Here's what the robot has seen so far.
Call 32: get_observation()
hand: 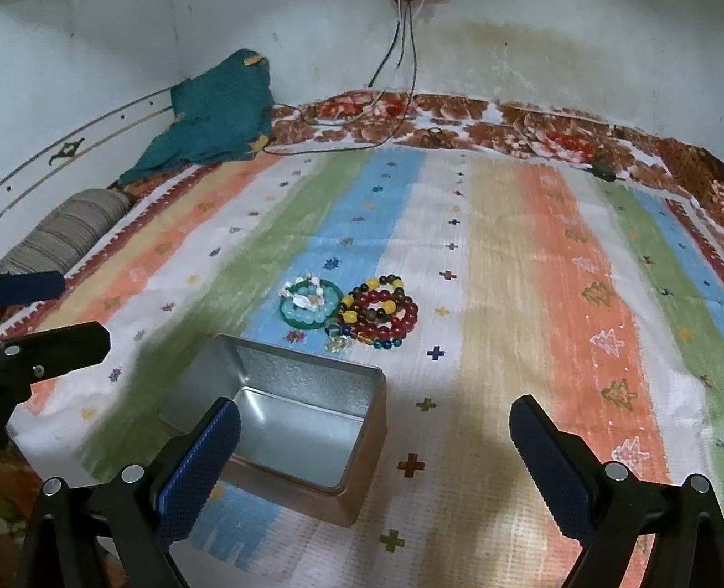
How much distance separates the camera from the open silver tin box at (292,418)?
26.2 centimeters
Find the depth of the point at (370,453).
19.7 centimeters
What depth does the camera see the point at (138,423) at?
25.2 centimeters
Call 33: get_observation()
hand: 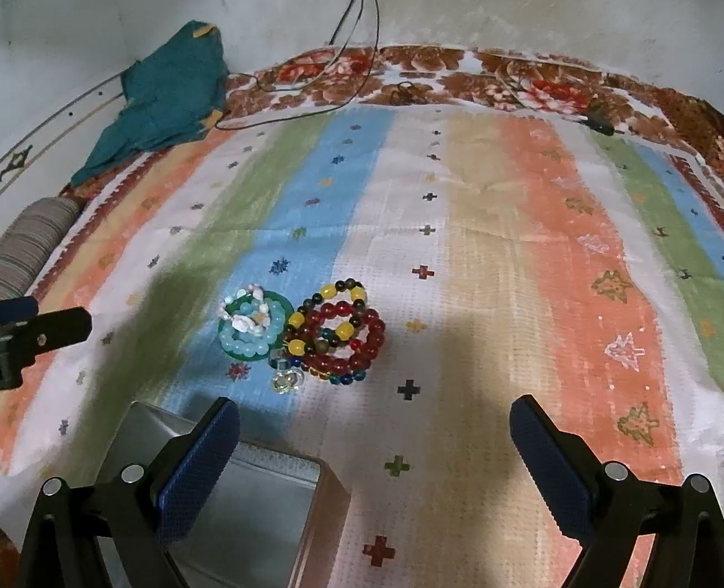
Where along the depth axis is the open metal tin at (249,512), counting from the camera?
18.2 centimeters
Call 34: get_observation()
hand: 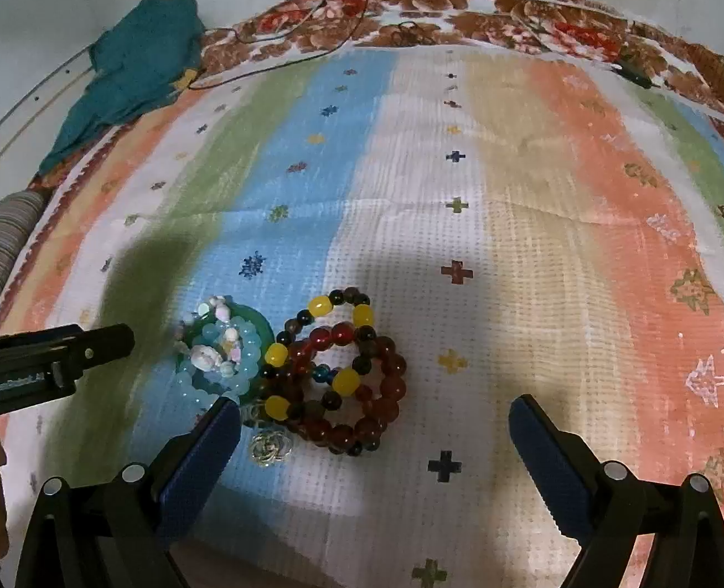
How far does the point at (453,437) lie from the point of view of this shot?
15.4 centimeters
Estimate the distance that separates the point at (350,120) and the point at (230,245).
18.8 centimeters
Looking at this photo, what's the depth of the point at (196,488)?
7.2 centimeters
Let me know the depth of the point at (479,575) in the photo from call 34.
11.1 centimeters
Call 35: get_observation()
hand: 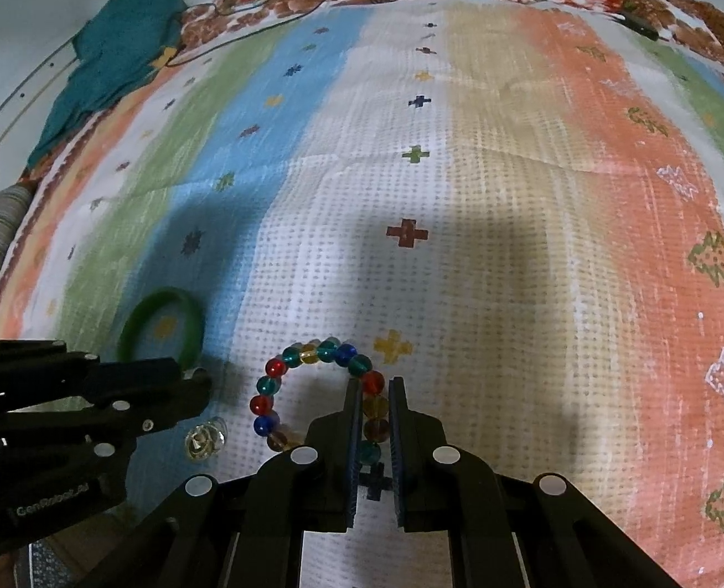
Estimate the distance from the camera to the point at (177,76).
41.6 centimeters
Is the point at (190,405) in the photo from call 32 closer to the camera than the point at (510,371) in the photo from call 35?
Nope
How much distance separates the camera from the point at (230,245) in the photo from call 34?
25.9 centimeters
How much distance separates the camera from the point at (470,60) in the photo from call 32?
80.9 centimeters
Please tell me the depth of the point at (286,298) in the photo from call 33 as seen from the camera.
31.2 centimeters
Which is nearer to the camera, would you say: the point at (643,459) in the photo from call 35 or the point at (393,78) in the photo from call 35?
The point at (643,459) in the photo from call 35
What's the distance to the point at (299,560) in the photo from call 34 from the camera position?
13.3 centimeters
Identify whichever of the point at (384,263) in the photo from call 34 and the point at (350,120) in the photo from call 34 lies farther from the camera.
The point at (350,120) in the photo from call 34
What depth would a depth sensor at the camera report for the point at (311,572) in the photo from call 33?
12.0 centimeters
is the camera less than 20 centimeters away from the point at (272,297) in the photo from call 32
Nope
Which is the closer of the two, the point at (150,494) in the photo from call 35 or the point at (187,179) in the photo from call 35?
The point at (150,494) in the photo from call 35
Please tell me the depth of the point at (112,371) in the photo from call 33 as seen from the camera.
26.9 centimeters
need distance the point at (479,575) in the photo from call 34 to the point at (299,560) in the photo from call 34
9.0 centimeters
